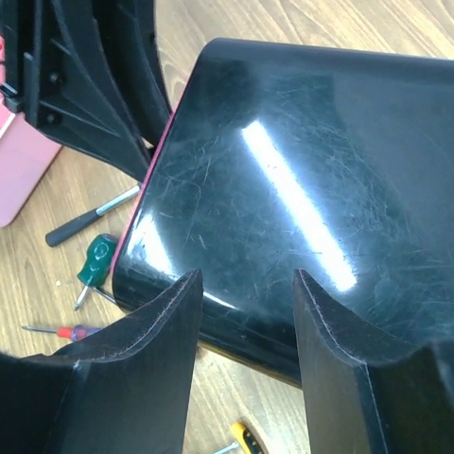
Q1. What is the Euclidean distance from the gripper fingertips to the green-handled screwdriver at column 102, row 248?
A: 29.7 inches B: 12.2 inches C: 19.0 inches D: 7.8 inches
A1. B

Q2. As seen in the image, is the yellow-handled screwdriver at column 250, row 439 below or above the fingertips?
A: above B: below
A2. B

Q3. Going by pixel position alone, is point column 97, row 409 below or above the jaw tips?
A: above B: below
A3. B

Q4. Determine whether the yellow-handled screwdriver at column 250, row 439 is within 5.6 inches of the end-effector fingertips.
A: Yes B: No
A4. B

